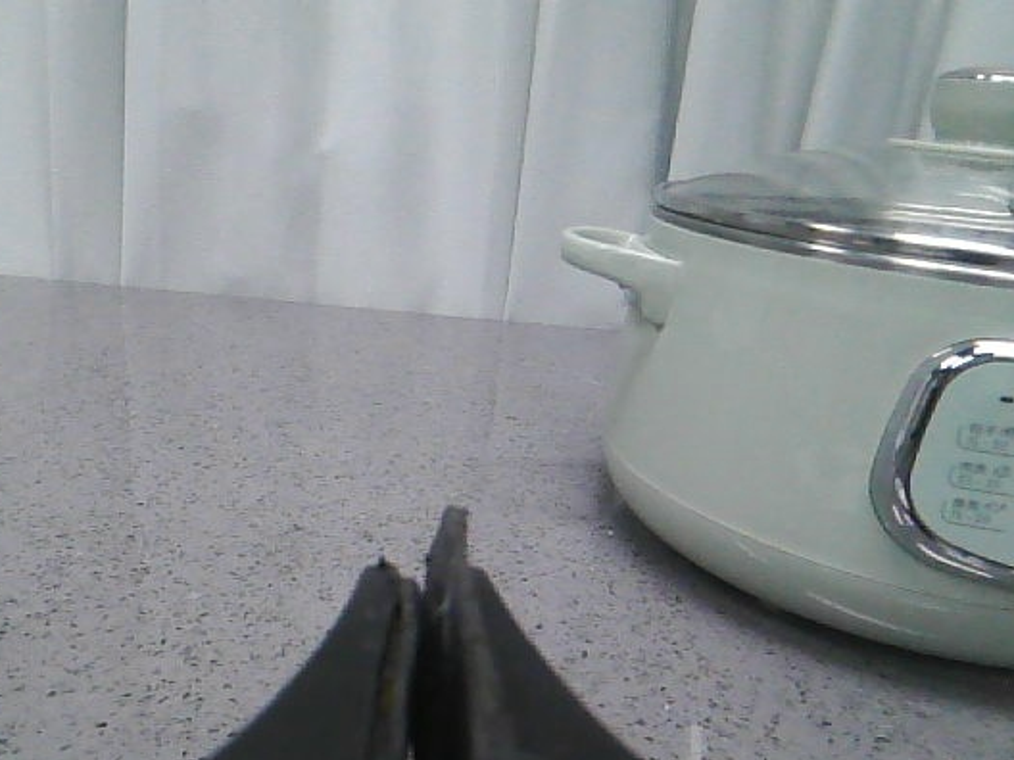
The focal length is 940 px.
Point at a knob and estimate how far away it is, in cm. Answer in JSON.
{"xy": [989, 104], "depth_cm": 34.1}
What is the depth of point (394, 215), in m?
0.760
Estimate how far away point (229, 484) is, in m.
0.415
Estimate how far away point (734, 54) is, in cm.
71.0
